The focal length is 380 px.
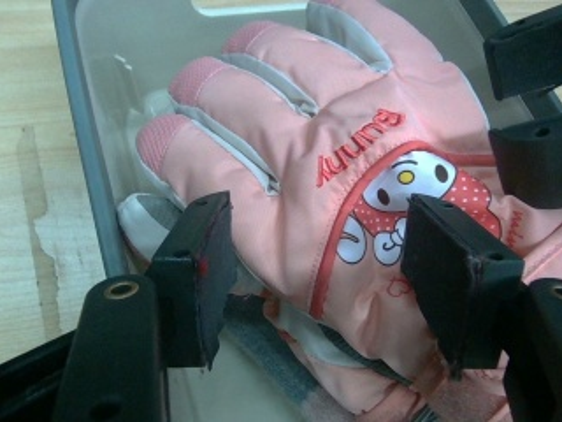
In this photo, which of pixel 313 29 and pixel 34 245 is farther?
pixel 34 245

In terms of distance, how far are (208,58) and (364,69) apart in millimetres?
58

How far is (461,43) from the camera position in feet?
0.647

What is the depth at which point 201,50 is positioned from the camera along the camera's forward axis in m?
0.205

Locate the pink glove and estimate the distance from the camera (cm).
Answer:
(334, 176), 9.3 cm

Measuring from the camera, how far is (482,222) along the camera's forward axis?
92 millimetres

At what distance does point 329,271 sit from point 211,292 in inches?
1.16

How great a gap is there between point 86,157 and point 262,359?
119mm

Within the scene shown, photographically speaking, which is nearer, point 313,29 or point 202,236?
point 202,236

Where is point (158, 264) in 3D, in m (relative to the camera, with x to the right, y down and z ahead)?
(-0.022, 0.010, 0.069)

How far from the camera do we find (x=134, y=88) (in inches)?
8.01

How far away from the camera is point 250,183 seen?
3.81 inches

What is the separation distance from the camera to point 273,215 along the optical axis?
0.094 meters

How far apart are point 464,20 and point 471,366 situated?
187 millimetres

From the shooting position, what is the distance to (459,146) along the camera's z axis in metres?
0.102

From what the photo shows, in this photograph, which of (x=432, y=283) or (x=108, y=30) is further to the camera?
(x=108, y=30)

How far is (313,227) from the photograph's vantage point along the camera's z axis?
0.091 metres

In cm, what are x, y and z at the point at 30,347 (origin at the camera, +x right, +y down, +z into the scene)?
(-10.6, 5.8, 16.0)
